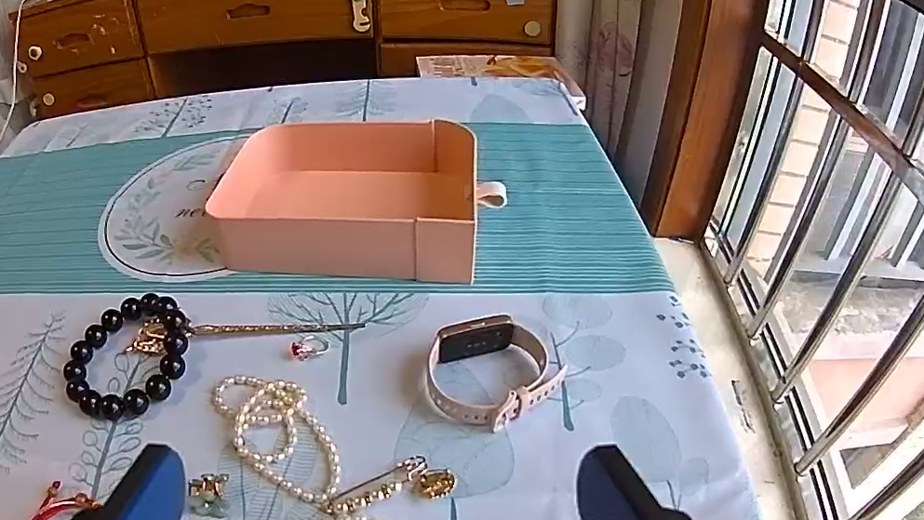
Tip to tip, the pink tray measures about 20.2 cm.
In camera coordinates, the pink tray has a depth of 43.6 cm.
